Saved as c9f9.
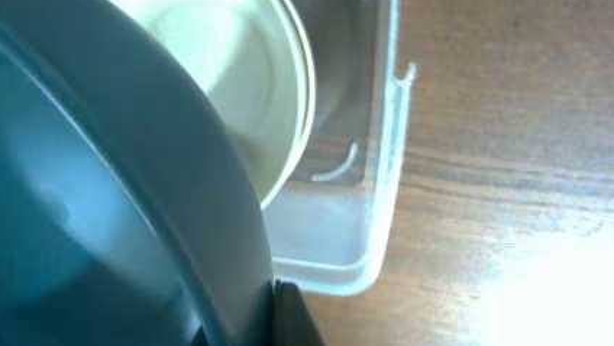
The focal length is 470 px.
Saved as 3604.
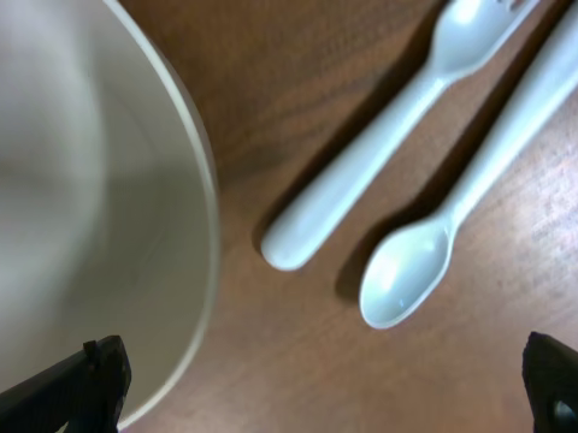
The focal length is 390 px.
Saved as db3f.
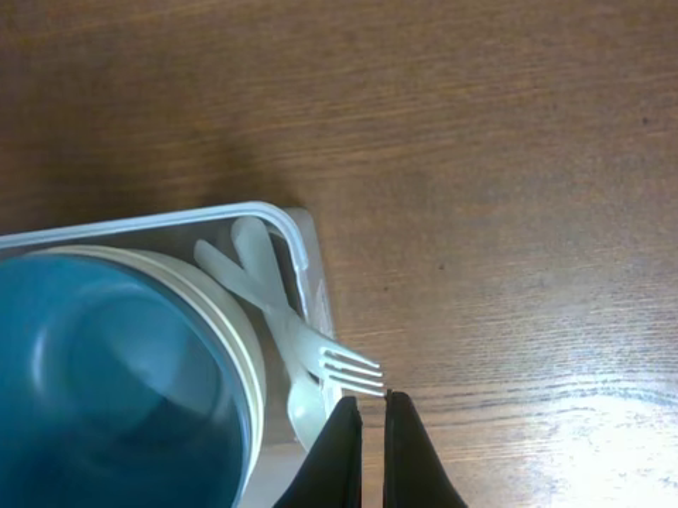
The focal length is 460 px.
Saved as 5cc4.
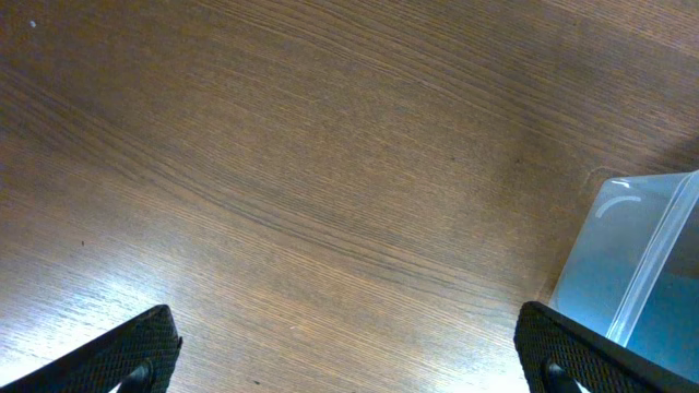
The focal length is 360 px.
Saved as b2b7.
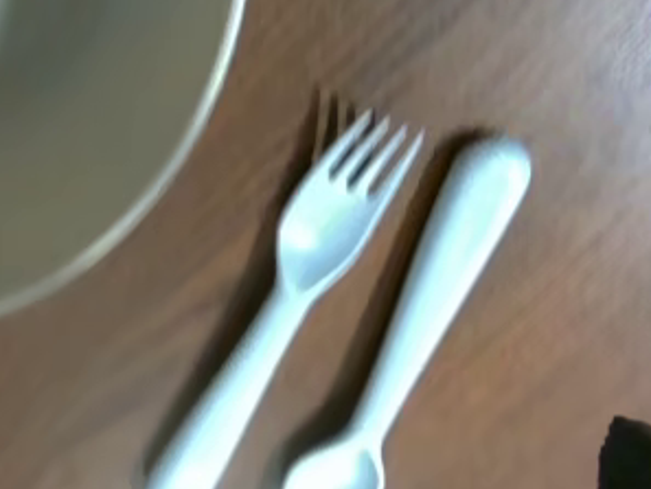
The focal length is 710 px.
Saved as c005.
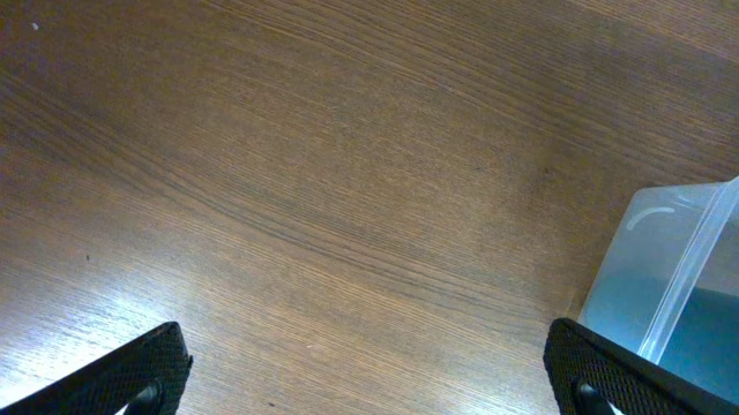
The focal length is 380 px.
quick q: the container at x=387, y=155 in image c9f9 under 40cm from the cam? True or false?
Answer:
True.
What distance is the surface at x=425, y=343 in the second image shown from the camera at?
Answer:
About 19.3cm.
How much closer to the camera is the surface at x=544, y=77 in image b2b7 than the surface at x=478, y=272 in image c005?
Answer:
11.6cm.
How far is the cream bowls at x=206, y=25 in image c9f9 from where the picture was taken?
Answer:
About 25.8cm.
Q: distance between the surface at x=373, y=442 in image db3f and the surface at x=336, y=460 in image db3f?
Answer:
About 25.2cm.
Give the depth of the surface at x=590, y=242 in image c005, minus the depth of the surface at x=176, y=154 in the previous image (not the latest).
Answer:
18.1cm.
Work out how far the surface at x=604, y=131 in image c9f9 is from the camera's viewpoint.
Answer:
About 28.3cm.
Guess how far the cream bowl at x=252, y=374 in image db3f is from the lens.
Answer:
About 22.8cm.
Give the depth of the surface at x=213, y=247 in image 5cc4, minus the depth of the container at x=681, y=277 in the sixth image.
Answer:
12.3cm.
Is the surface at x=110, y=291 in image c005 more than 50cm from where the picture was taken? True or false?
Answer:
False.
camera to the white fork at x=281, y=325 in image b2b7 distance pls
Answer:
About 21.2cm.
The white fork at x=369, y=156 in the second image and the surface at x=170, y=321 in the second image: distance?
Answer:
About 9.5cm.
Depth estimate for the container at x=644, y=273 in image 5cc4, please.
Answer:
About 19.9cm.
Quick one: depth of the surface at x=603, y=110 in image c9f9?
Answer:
About 27.9cm.
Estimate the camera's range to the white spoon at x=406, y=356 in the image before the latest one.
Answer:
About 22.3cm.
